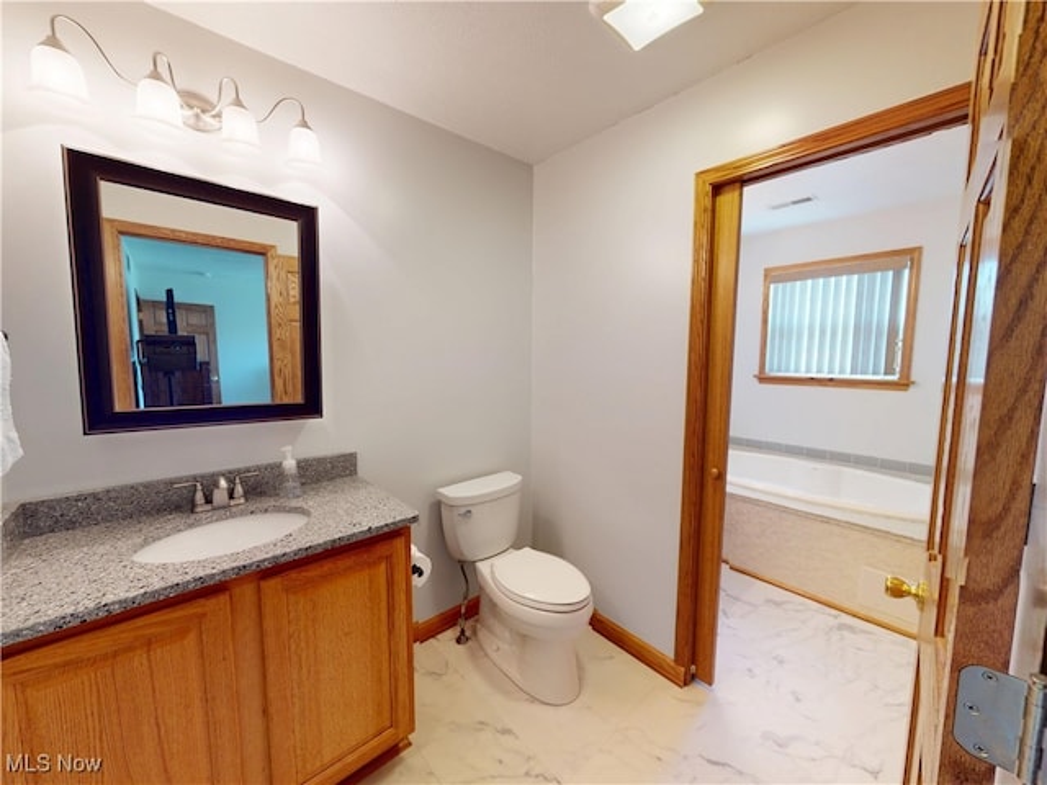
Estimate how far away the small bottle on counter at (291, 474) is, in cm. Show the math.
Endpoints: (291, 446), (291, 498)
Actual size ~ 18.2 cm
Apparent size = 498 - 446 = 52 px
Focal length ~ 430 px
Distance from the camera = focal length * actual size / apparent size = 430 * 18.2 / 52 = 150.5 cm
